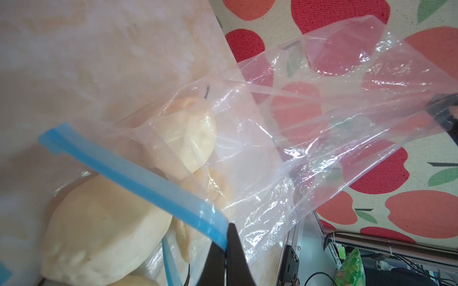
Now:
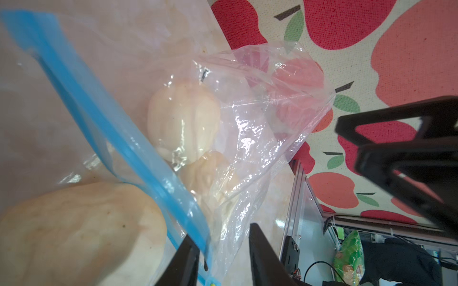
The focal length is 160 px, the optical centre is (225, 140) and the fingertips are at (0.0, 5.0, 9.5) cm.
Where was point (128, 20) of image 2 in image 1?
[165, 49]
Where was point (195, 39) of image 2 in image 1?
[213, 63]
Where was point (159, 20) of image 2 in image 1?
[186, 48]
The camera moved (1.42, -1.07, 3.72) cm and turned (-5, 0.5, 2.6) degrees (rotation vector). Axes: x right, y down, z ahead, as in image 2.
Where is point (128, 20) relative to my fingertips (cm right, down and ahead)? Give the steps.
Match in image 1: (165, 49)
Lens distortion: small
Without the rotation = (165, 49) rotated by (5, -0.5, -2.6) degrees = (155, 32)
Disparity in x = 155 − 128 = 27 px
Pixels from centre = 155 − 225 = -70 px
Depth = (focal length × move right − pixels from centre × move ahead) ÷ disparity = (160 × 1.42 − (-70) × 3.72) ÷ 27 = (227.2 − (-260.4)) ÷ 27 = 487.6 ÷ 27 = 18.1 cm
Right of the camera ≈ -11.1 cm
Down from the camera ≈ -12.7 cm
From the fingertips = (right, down, depth) − fingertips = (-11.1, -12.7, 18.1) − (0.0, 5.0, 9.5) = (-11.1, -17.7, 8.6) cm
Would closing now pinch that exact spot? no
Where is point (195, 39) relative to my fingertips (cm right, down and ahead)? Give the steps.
Match in image 1: (213, 63)
Lens distortion: small
Without the rotation = (213, 63) rotated by (5, -0.5, -2.6) degrees = (207, 46)
Disparity in x = 207 − 195 = 12 px
Pixels from centre = 207 − 225 = -18 px
Depth = (focal length × move right − pixels from centre × move ahead) ÷ disparity = (160 × 1.42 − (-18) × 3.72) ÷ 12 = (227.2 − (-66.96)) ÷ 12 = 294.16 ÷ 12 = 24.5 cm
Right of the camera ≈ -4.6 cm
Down from the camera ≈ -14.5 cm
From the fingertips = (right, down, depth) − fingertips = (-4.6, -14.5, 24.5) − (0.0, 5.0, 9.5) = (-4.6, -19.5, 15.0) cm
Would closing now pinch that exact spot? no
